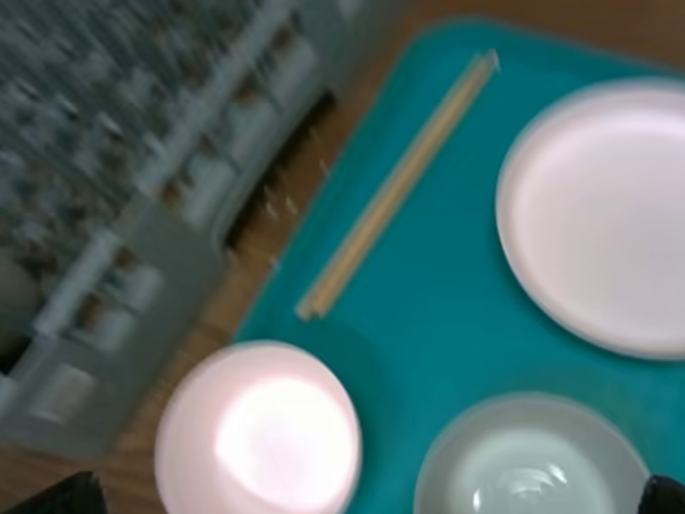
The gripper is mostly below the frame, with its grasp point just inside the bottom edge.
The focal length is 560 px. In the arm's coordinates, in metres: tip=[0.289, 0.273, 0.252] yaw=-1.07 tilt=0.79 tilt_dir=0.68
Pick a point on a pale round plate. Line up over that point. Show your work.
Pale round plate: at (658, 217)
Going straight down, the gripper lands at: (447, 504)
Offset right in the picture ≈ 0.142 m
Offset up in the picture ≈ 0.173 m
Picture right, in the arm's axes = (cos(yaw), sin(yaw)) = (cos(-1.07), sin(-1.07)) = (0.480, -0.877)
Picture up, in the arm's axes = (-sin(yaw), cos(yaw)) = (0.877, 0.480)
Move = offset right × picture right + offset up × picture up = 0.142 × (0.480, -0.877) + 0.173 × (0.877, 0.480) = (0.220, -0.041) m
Goal = tip + move = (0.289, 0.273) + (0.220, -0.041) = (0.509, 0.232) m
Length of the move = √(0.220² + (-0.041)²) = 0.224 m
Lined up before the move (within 0.02 m)? 0.224 ≥ 0.02, so no
